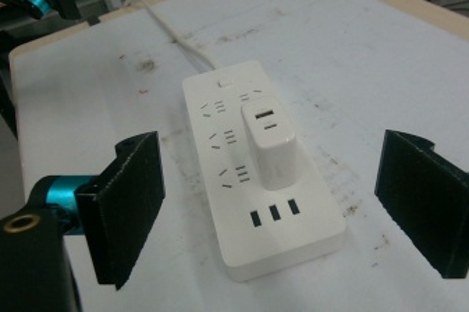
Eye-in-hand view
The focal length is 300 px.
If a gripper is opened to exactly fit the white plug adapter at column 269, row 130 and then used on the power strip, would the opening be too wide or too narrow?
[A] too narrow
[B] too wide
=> A
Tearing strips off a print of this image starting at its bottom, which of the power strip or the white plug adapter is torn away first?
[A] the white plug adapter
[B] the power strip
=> B
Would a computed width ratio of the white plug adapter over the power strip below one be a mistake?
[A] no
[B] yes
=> A
